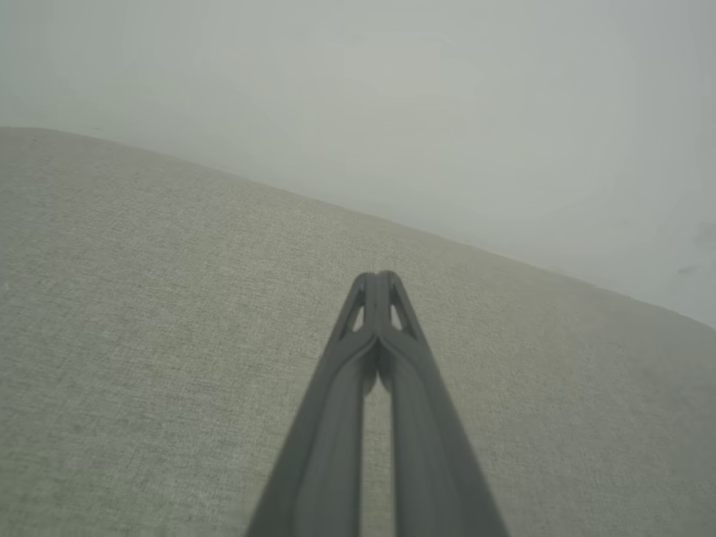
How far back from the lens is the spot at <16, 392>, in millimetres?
About 182 millimetres
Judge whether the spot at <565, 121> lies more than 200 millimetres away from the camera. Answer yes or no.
Yes
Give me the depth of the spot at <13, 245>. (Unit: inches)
About 9.9 inches
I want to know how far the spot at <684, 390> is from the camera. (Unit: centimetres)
About 34.4 centimetres
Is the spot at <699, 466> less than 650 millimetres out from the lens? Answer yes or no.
Yes
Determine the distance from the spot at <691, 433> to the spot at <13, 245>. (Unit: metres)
About 0.548 metres
